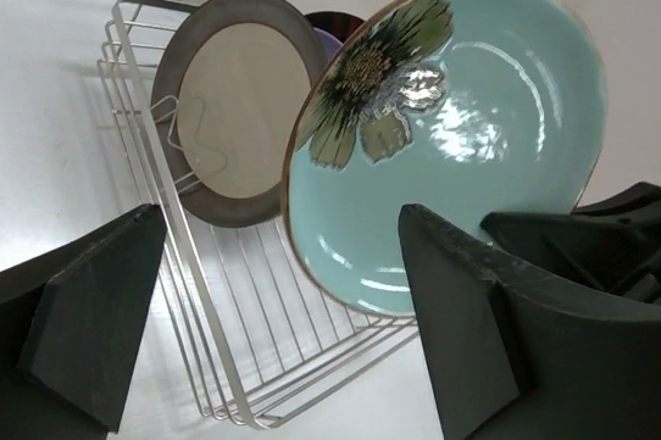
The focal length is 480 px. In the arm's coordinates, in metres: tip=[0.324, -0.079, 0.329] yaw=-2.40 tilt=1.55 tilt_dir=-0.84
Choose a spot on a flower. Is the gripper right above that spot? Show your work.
Flower: pixel (381, 77)
Spot straight below the gripper: (18, 387)
Error right in the picture ≈ 0.057 m
Error up in the picture ≈ 0.097 m
Picture right, in the arm's axes = (cos(yaw), sin(yaw)) = (cos(-2.40), sin(-2.40)) = (-0.737, -0.675)
Picture up, in the arm's axes = (-sin(yaw), cos(yaw)) = (0.675, -0.737)
Move = error right × picture right + error up × picture up = 0.057 × (-0.737, -0.675) + 0.097 × (0.675, -0.737) = (0.023, -0.110) m
Goal = tip + move = (0.324, -0.079) + (0.023, -0.110) = (0.347, -0.189) m
Length of the move = √(0.023² + (-0.110)²) = 0.112 m
Lined up (within 0.02 m)? 0.112 ≥ 0.02, so no
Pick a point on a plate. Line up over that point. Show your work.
Plate: pixel (459, 105)
Spot straight below the gripper: (18, 387)
Error right in the picture ≈ 0.113 m
Error up in the picture ≈ 0.107 m
Picture right, in the arm's axes = (cos(yaw), sin(yaw)) = (cos(-2.40), sin(-2.40)) = (-0.737, -0.675)
Picture up, in the arm's axes = (-sin(yaw), cos(yaw)) = (0.675, -0.737)
Move = error right × picture right + error up × picture up = 0.113 × (-0.737, -0.675) + 0.107 × (0.675, -0.737) = (-0.011, -0.155) m
Goal = tip + move = (0.324, -0.079) + (-0.011, -0.155) = (0.313, -0.234) m
Length of the move = √((-0.011)² + (-0.155)²) = 0.155 m
Already lined up (within 0.02 m)? 0.155 ≥ 0.02, so no
